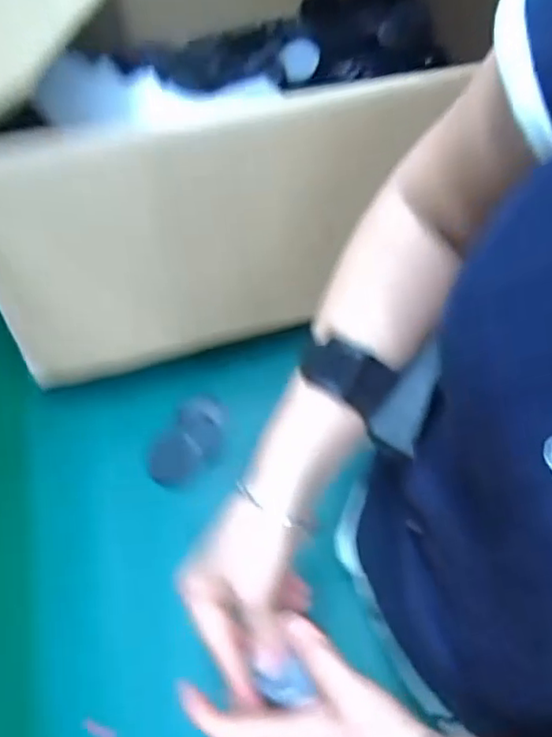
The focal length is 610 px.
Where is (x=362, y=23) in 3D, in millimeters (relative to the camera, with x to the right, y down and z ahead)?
(114, -428, 833)

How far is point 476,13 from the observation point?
2.619ft

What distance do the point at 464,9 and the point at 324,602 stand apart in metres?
0.74

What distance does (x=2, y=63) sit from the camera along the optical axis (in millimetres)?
1170

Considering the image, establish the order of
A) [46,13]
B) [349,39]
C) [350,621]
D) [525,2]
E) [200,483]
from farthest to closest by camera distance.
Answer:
[46,13], [349,39], [200,483], [350,621], [525,2]

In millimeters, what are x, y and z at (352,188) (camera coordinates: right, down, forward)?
(92, -205, 742)

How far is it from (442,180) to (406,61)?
56.0cm

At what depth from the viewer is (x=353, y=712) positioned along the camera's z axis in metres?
0.32

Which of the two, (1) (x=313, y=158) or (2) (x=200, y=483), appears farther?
(1) (x=313, y=158)

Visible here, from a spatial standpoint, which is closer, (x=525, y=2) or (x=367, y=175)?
(x=525, y=2)

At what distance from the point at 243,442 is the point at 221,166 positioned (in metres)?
0.28

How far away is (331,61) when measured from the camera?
816 millimetres

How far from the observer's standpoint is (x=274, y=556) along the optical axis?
348mm

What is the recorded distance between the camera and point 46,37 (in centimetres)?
115.0

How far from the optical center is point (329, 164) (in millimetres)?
715

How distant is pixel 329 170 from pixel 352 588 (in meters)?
0.47

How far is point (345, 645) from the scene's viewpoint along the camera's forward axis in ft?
1.58

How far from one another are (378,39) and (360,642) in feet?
2.43

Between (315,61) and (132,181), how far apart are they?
12.49 inches

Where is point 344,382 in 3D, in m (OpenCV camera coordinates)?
(0.042, 0.010, 0.361)

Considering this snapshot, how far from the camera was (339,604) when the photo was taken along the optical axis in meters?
0.49

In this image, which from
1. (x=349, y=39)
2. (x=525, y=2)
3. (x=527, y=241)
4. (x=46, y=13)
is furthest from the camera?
(x=46, y=13)

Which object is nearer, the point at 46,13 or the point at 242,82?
the point at 242,82
